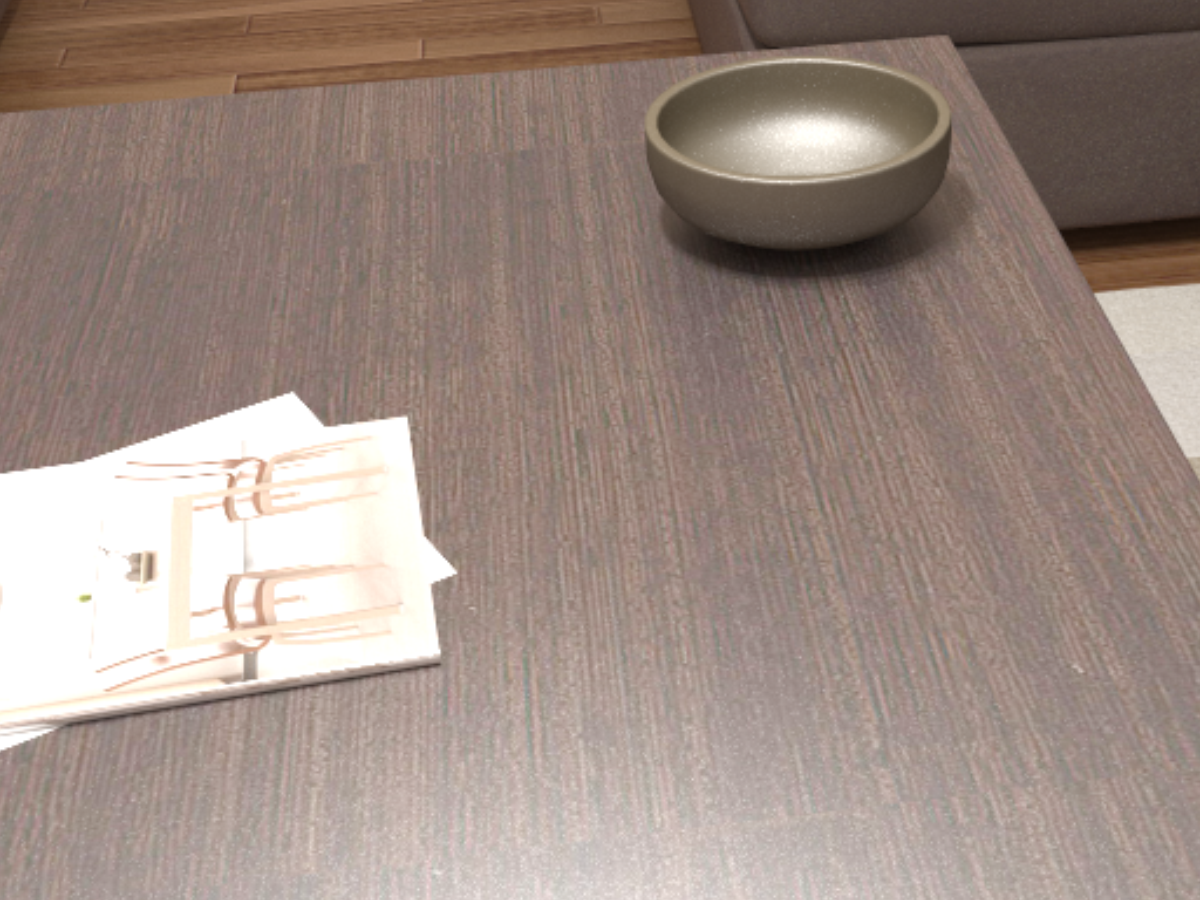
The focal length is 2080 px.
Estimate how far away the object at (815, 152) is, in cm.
150.4
